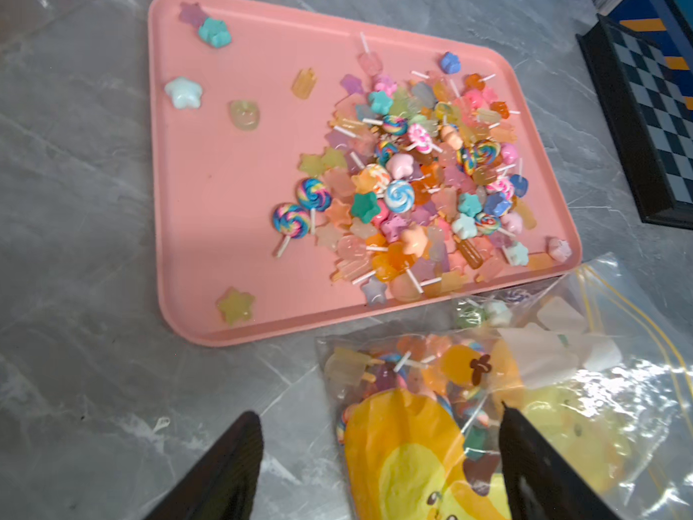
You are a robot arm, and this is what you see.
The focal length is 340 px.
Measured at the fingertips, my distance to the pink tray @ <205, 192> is 0.201 metres.
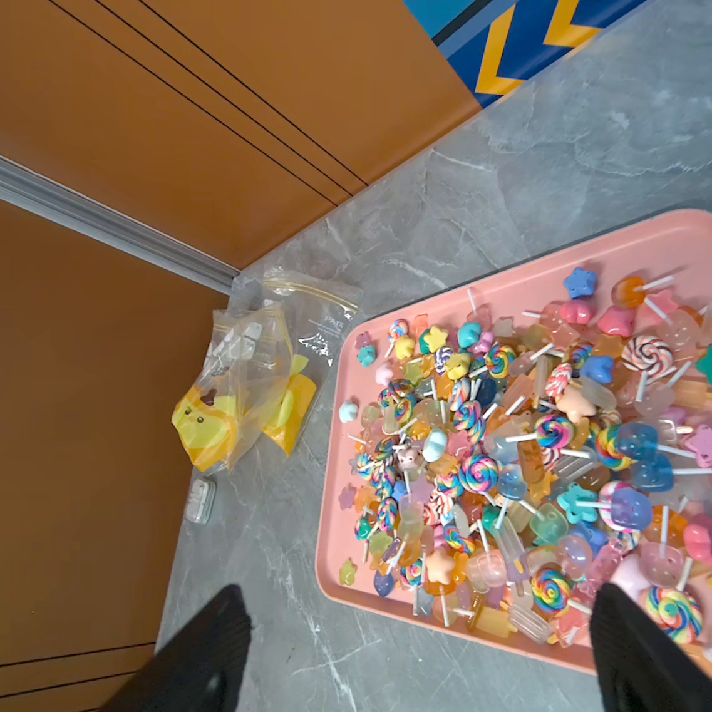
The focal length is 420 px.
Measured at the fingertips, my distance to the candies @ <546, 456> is 0.198 metres.
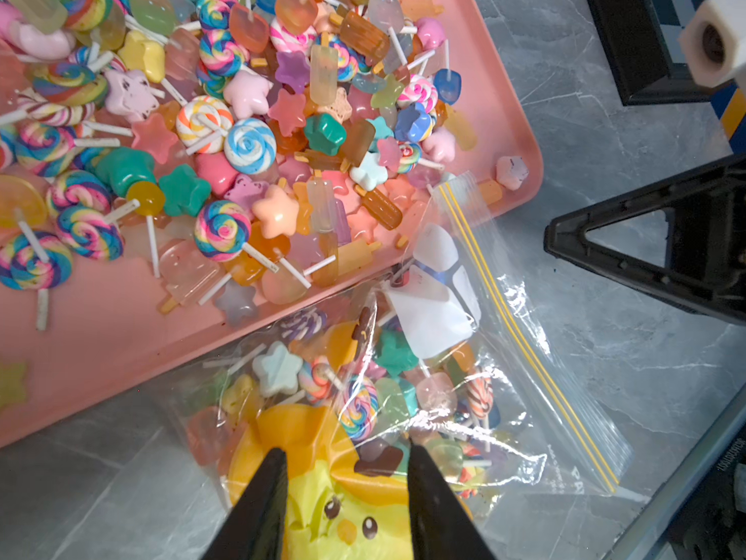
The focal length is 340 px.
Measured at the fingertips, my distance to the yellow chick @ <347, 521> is 0.046 metres.
